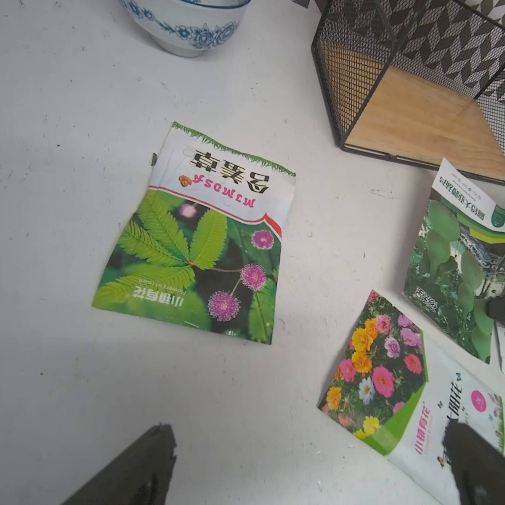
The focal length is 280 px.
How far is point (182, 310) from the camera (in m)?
0.177
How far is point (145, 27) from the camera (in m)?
0.225
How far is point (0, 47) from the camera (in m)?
0.202
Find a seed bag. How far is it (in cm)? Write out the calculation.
Pixel: (192, 265)
Opposite edges: (134, 214), (280, 245)
Size in pixels = √((280 - 134)² + (245 - 214)²) = 149 px
Real size ≈ 10.5 cm
Distance = focal length × real size / size in pixels = 280 × 10.5 / 149 = 19.7 cm
